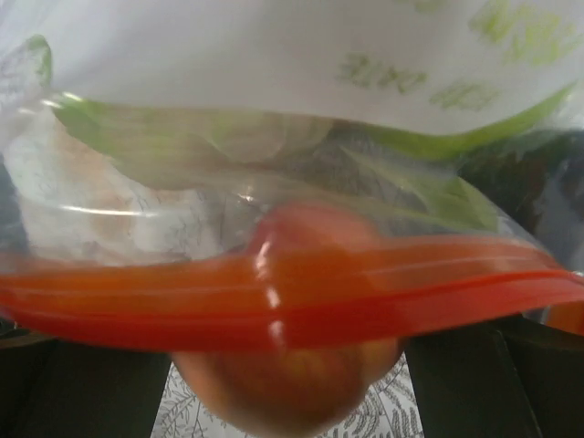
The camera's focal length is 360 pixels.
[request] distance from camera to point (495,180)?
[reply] 14.9 centimetres
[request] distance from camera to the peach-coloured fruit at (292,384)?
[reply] 9.7 centimetres
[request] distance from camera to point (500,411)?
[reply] 7.1 centimetres
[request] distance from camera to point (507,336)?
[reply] 7.2 centimetres
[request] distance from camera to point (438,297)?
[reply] 10.2 centimetres
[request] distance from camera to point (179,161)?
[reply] 18.3 centimetres
